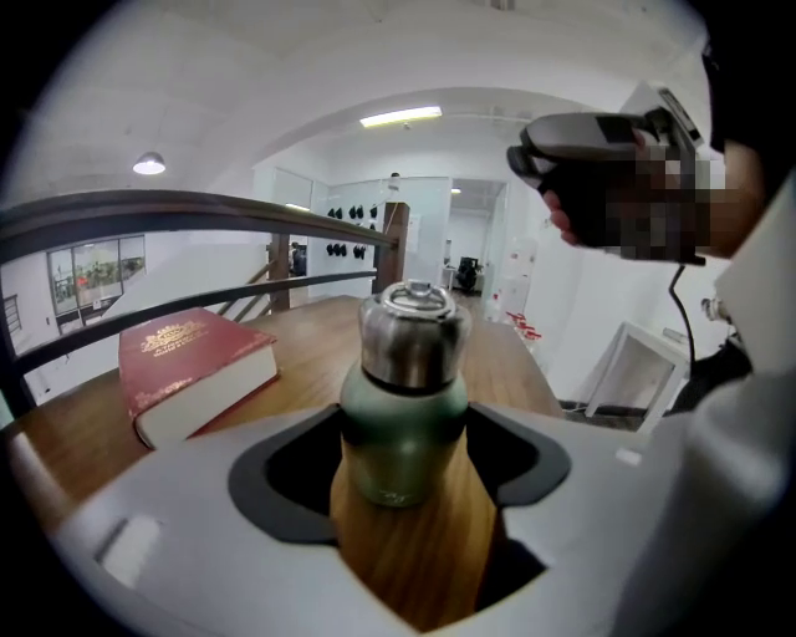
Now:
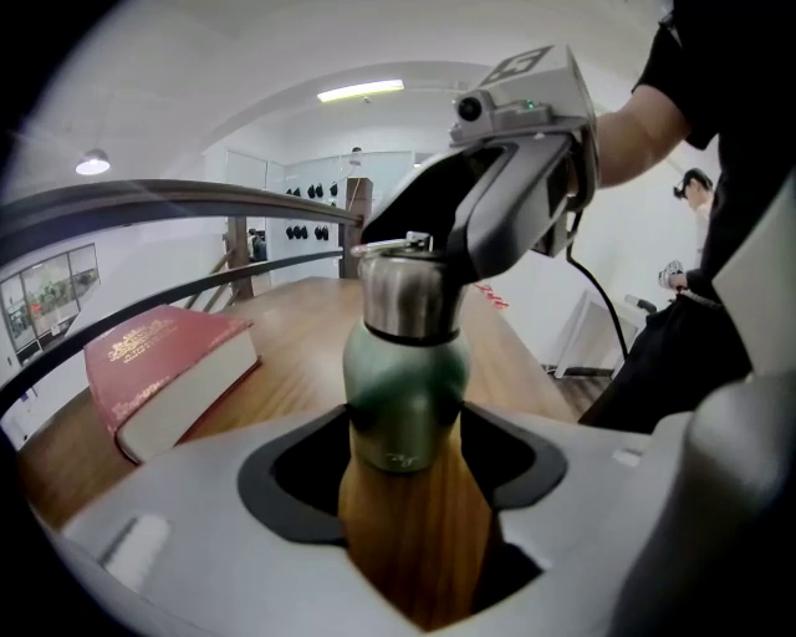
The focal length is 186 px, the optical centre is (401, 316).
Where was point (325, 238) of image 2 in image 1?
[362, 257]
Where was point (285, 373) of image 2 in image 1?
[301, 389]
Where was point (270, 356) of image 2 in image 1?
[290, 371]
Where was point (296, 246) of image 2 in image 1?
[335, 263]
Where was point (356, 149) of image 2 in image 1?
[394, 175]
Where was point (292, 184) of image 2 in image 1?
[335, 204]
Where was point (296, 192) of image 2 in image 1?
[338, 212]
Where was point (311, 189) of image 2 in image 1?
[352, 210]
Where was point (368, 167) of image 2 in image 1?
[406, 192]
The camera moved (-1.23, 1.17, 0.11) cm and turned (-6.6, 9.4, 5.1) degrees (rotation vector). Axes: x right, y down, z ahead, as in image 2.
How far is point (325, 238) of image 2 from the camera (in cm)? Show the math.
In image 1: (362, 257)
Lens distortion: small
Corrected for the turn = (362, 257) rotated by (6.6, -9.4, -5.1) degrees = (319, 234)
Disparity in x = 319 - 325 = -6 px, too small to triangulate
Estimated depth: about 324.1 cm
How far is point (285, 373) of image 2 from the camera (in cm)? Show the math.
In image 1: (301, 389)
Lens distortion: too large to triangulate
Estimated depth: about 18.3 cm
